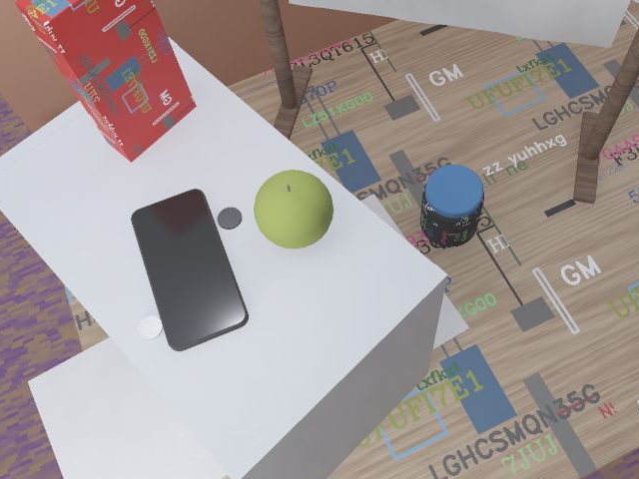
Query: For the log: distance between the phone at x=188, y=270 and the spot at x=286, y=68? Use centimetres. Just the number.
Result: 48.5
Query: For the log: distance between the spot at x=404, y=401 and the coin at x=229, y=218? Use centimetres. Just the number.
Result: 38.5
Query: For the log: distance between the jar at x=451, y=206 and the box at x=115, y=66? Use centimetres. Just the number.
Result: 46.5
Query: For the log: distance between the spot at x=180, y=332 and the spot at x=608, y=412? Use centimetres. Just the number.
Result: 56.8
